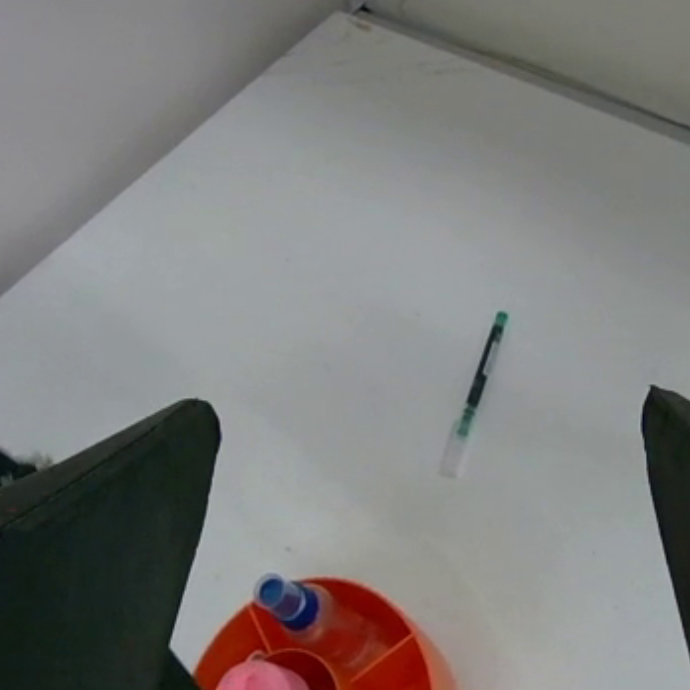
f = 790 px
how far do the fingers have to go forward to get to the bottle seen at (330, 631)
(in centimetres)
6

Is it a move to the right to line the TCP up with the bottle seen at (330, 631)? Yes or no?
no

